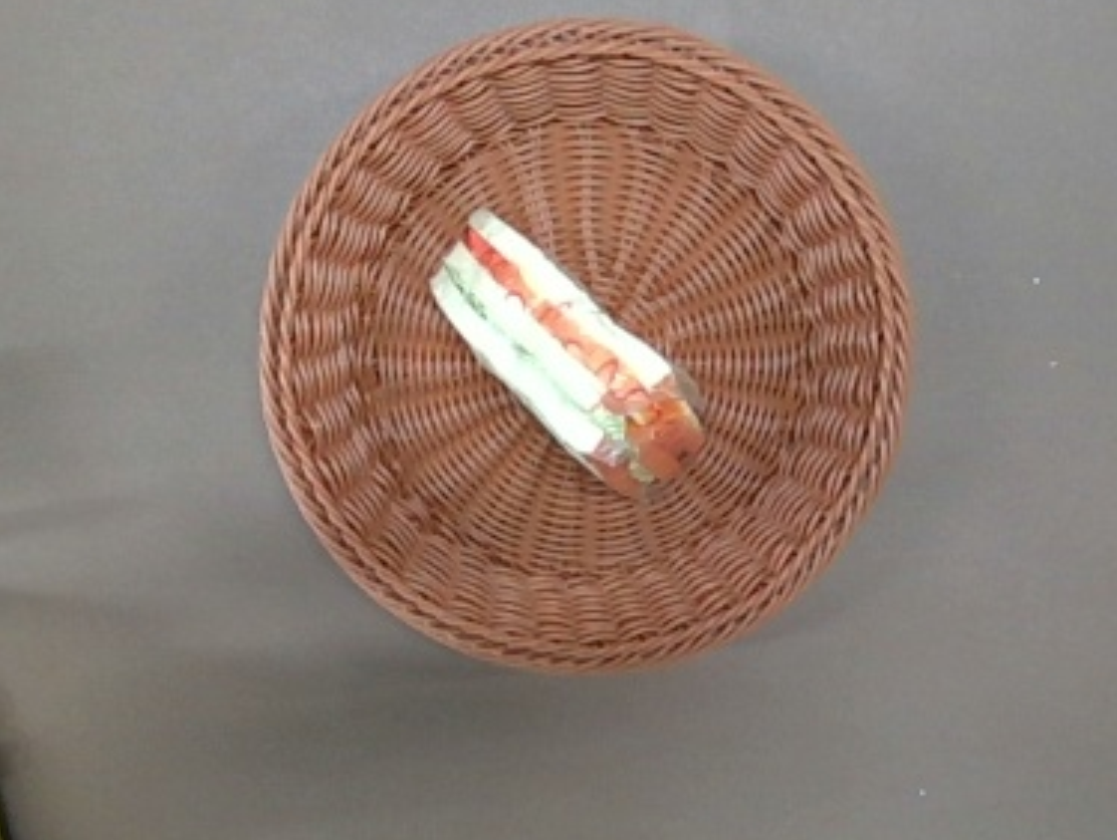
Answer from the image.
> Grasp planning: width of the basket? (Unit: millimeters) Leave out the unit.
291
